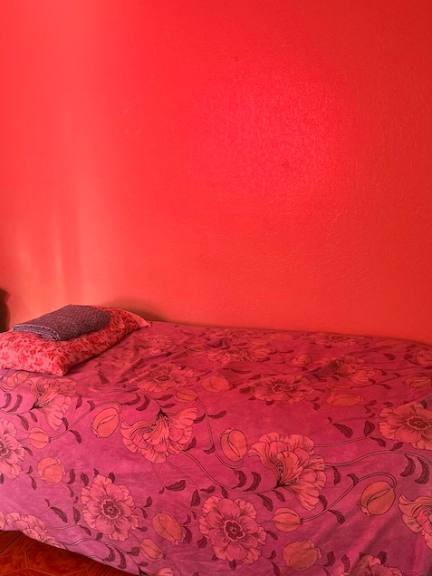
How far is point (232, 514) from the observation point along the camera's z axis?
5.80 ft

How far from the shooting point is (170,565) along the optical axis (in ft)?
6.20

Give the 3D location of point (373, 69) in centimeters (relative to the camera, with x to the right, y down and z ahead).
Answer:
(65, -90, 228)

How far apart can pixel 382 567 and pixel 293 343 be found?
3.23 feet

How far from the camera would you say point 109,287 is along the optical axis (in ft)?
9.70

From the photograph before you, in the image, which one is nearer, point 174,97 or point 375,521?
point 375,521

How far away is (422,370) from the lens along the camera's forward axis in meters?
2.10

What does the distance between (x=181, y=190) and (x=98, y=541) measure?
5.01 feet

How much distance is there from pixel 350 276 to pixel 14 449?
4.97 ft

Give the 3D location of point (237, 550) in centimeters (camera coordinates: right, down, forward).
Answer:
(7, 80, 179)

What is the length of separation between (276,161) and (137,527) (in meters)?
1.56

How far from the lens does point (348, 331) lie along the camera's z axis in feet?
8.42

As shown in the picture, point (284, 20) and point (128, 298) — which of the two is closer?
point (284, 20)

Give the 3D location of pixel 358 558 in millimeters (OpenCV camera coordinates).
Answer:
(402, 761, 1652)

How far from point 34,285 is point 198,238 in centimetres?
102

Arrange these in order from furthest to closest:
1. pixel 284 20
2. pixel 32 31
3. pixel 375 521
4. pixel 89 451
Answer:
pixel 32 31 → pixel 284 20 → pixel 89 451 → pixel 375 521

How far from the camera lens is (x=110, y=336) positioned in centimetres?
251

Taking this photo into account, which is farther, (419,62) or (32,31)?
(32,31)

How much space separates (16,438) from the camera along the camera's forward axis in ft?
6.69

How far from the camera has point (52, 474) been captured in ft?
6.51

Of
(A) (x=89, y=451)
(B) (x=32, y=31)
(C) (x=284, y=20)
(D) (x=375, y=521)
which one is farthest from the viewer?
(B) (x=32, y=31)

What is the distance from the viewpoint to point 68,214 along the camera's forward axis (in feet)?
9.64

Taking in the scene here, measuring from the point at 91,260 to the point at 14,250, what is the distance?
485mm
